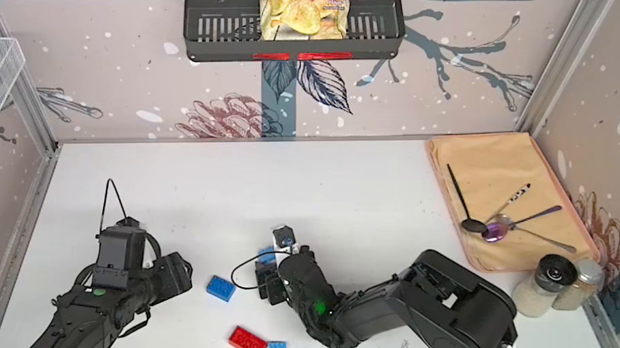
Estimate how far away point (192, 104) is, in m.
1.22
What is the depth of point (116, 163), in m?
1.19
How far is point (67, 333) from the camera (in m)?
0.56
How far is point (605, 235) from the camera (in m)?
0.99
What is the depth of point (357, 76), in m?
1.17
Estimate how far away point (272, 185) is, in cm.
114.6
